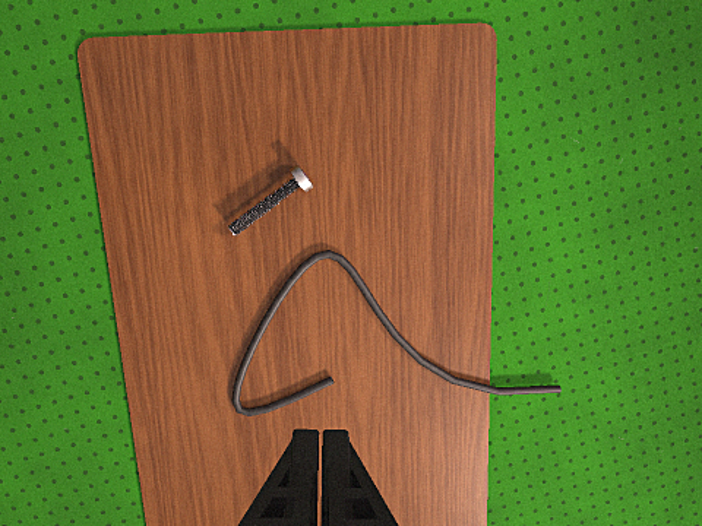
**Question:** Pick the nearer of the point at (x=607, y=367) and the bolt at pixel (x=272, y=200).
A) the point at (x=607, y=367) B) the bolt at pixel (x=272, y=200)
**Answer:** B

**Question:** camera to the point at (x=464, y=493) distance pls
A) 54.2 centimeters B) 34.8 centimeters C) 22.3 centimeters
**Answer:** B

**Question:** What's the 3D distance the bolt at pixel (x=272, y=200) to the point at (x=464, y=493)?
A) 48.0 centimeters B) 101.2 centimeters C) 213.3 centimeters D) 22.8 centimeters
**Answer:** D

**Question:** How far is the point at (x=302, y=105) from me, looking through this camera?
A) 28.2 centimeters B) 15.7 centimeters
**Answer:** A

